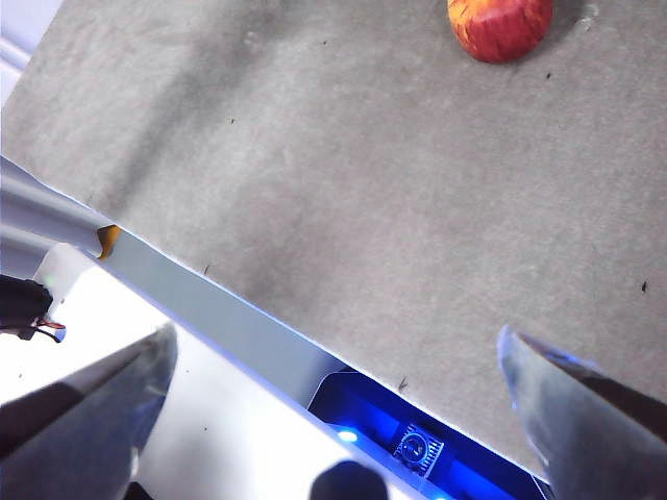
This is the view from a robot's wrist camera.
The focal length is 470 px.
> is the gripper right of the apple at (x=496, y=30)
No.
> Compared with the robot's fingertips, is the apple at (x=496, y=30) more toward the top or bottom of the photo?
Top.
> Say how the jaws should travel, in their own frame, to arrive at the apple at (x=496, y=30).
Right 4.2 inches, then up 3.7 inches, then forward 9.3 inches.
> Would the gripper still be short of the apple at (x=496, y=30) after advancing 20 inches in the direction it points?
No.
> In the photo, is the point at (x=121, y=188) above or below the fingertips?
Above.
